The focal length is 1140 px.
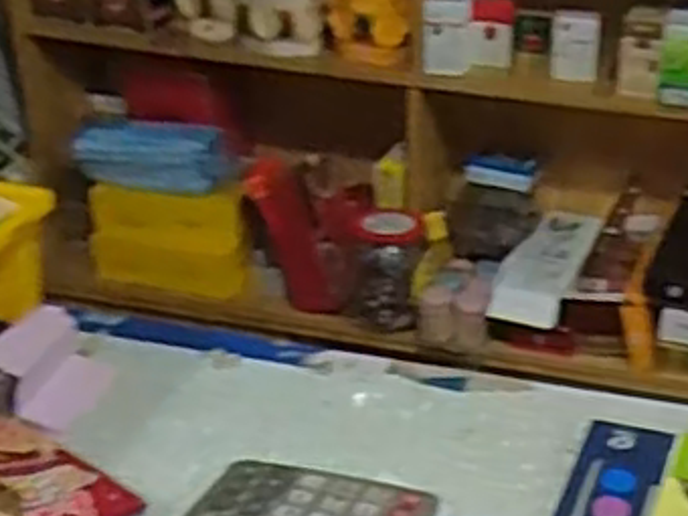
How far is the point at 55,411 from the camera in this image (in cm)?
95.0

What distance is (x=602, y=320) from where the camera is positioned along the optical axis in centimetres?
167.3

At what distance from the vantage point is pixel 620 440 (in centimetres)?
85.4

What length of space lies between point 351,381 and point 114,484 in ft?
0.74

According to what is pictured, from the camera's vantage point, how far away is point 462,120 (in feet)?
5.79

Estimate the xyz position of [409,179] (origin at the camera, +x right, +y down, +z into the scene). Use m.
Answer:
(0.103, -0.114, 1.717)

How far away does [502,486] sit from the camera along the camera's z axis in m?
0.82

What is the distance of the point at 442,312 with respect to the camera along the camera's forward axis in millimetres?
1641

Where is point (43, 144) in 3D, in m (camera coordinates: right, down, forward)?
(-0.458, -0.170, 1.944)

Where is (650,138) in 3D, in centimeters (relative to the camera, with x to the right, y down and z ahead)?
(46.9, -18.3, 172.4)

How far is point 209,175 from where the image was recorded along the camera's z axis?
1.78m

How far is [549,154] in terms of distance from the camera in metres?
1.76

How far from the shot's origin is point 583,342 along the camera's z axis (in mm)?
1674

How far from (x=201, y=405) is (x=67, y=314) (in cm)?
13.9
